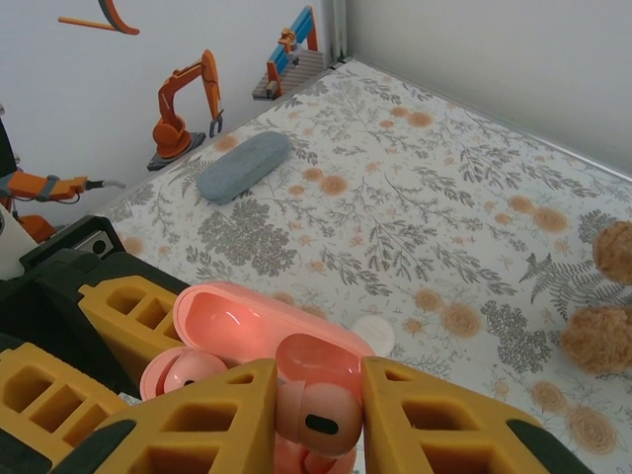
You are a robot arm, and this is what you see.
Q: What's the depth to the small white round disc at (373,335)? A rough figure will do.
A: 16 inches
Q: Tell me how far into the scene point (348,40) sits, measured from the camera. A rough figure will do.
A: 33 inches
Q: Please identify which of point (409,235) and point (138,131) is nearest the camera.
A: point (409,235)
Q: What is the distance between the camera and point (386,51)? A rough figure will do.
A: 31 inches
Q: What's the as-the-crow-flies distance from the small white round disc at (373,335) to point (409,235)? A rough figure will do.
A: 6 inches
Q: Under 50 inches from the camera, point (356,240)? Return a boolean.
A: true
Q: Distance of point (191,202) from the lens? A rough figure will do.
A: 23 inches
